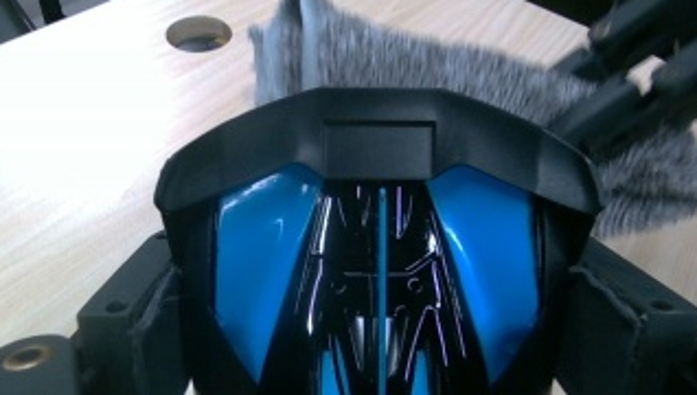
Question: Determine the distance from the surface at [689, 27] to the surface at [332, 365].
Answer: Approximately 0.176 meters

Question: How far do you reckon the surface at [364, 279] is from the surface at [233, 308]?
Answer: Approximately 0.021 meters

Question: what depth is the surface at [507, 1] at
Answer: Approximately 0.451 meters

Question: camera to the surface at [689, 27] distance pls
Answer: Approximately 0.171 meters

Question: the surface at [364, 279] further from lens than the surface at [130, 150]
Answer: No

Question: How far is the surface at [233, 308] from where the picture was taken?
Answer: Approximately 0.071 meters

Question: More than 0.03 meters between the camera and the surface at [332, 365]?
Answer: Yes

